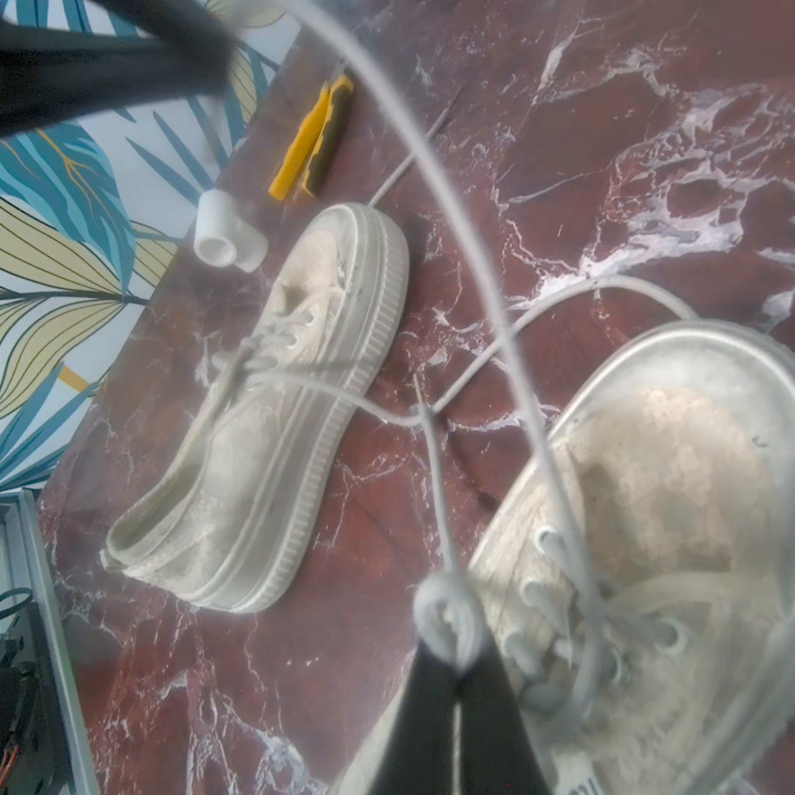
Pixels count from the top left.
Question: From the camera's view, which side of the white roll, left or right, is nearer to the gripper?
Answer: Right.

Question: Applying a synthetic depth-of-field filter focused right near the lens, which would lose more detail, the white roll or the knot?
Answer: The white roll.

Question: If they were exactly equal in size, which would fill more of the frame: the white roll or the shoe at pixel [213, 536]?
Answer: The shoe.

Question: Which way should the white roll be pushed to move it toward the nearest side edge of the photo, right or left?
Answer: Left.

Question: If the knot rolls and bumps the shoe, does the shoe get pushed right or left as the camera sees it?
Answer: Left.

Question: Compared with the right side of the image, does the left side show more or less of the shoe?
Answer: More.

